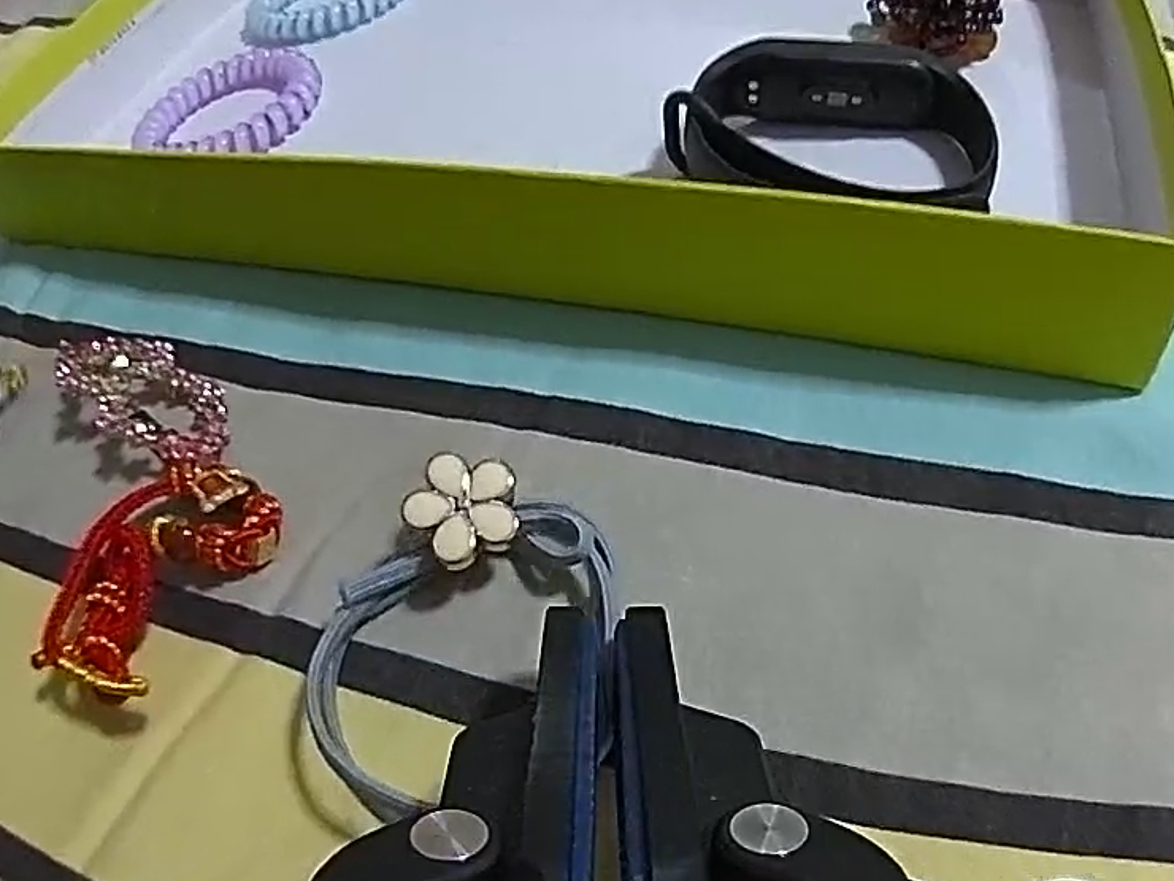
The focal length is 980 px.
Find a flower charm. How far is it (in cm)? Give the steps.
Pixel: (462, 505)
Edges: (460, 457), (460, 570)
Span in pixels = 570 - 457 = 113 px
Real span ≈ 1.8 cm
Depth = focal length × real span / span in pixels = 980 × 1.8 / 113 = 15.6 cm
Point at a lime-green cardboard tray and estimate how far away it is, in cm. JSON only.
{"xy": [1000, 291], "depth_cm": 14.6}
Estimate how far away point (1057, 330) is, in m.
0.148
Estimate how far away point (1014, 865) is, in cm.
10.8
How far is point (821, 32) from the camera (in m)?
0.234
